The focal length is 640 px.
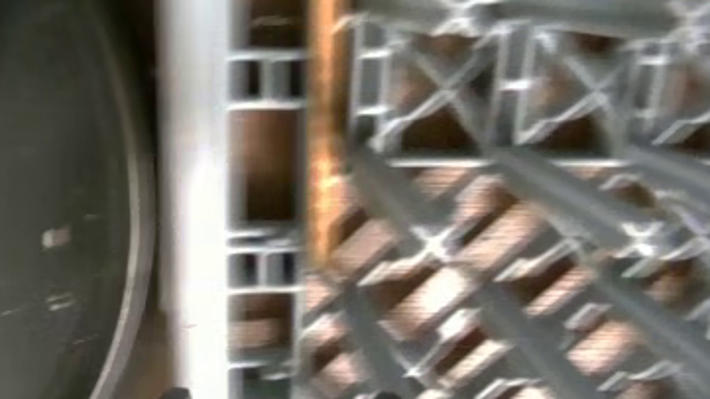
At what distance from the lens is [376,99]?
0.721 feet

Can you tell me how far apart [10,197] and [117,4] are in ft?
0.256

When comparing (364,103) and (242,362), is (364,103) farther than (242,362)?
No

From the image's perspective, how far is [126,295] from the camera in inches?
9.02

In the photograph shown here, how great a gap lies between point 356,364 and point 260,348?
6.1 centimetres

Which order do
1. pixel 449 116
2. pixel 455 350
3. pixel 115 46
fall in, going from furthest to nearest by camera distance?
pixel 455 350, pixel 449 116, pixel 115 46

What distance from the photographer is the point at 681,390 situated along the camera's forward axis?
0.958 ft

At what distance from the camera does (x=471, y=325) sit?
0.269m

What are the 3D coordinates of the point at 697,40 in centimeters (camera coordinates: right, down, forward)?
(12.0, -5.6, 24.1)

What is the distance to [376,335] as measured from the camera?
21.3 cm

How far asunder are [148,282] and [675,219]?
7.84 inches

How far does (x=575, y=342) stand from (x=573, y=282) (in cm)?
2.8

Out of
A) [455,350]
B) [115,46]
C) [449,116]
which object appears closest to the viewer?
[115,46]

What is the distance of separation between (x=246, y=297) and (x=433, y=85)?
0.103 meters

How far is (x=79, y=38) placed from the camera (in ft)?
0.660

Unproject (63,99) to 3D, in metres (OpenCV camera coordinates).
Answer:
(-0.099, -0.034, 0.206)

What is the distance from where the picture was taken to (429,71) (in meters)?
0.219

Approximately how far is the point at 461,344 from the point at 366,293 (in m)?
0.049

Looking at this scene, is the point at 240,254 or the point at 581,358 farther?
the point at 581,358

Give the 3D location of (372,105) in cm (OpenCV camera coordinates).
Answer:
(0.5, -3.2, 22.0)

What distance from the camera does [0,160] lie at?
0.681 ft

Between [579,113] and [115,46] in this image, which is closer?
[115,46]

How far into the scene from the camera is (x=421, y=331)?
266mm
